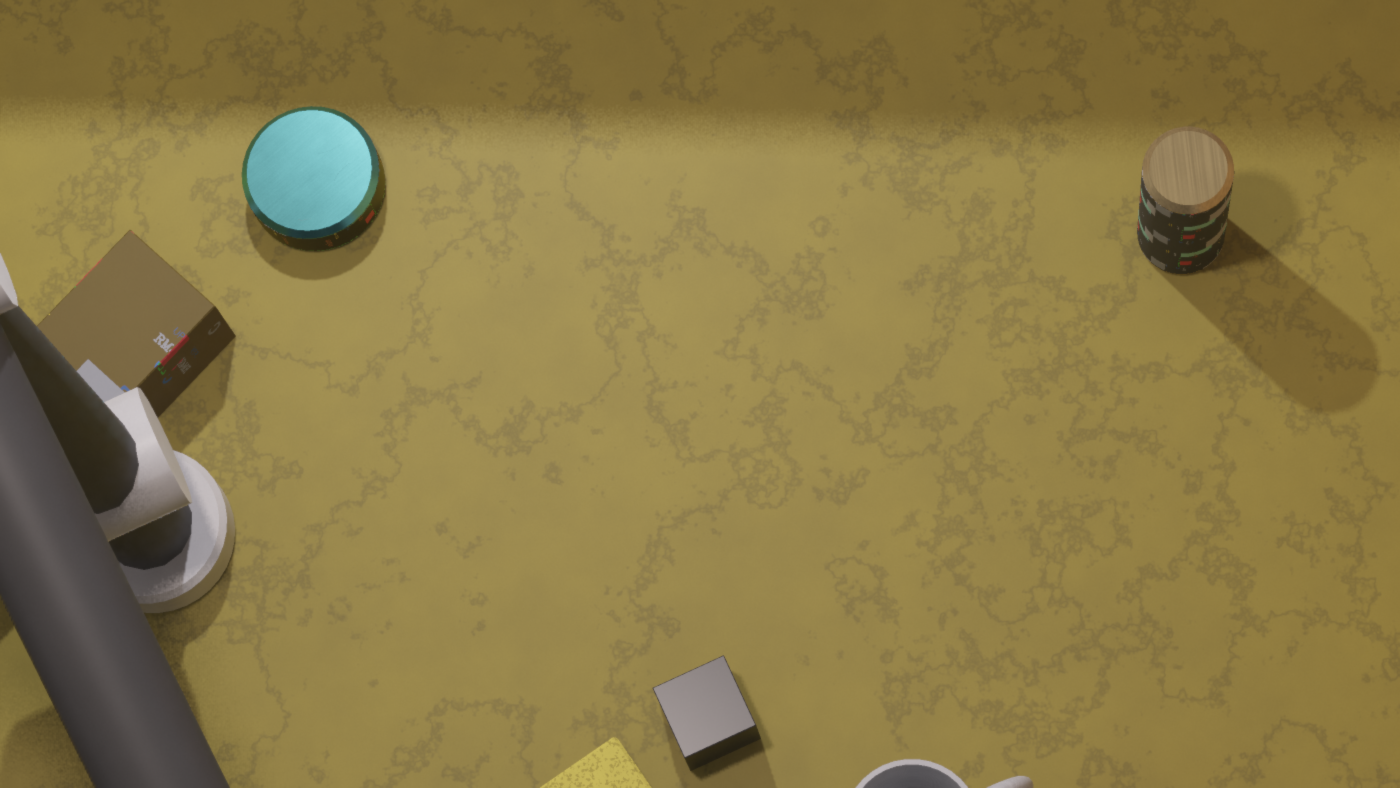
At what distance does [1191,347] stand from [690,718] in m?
0.381

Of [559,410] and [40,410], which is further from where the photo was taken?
[559,410]

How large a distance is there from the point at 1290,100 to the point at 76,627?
3.124 ft

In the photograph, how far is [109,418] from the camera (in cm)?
233.5

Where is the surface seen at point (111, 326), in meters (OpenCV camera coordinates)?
(-0.353, -0.040, 2.564)

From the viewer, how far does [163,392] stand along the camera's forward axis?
259.6cm

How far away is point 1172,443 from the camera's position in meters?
2.568

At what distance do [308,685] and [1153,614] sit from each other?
50.8 centimetres

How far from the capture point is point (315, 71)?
2.669 meters

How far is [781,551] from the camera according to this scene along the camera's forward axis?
2570mm

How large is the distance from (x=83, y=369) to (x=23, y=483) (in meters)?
0.583

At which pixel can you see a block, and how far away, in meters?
(707, 713), 2.501 meters

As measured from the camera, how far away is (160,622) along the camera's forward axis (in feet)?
8.490

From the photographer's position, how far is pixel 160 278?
2.569 metres

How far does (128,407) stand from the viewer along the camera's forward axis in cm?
242.1

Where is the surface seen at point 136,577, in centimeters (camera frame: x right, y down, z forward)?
(-33.7, 11.0, 256.0)

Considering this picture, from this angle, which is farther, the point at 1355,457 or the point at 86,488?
the point at 1355,457

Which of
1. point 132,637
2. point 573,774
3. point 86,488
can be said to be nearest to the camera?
point 132,637
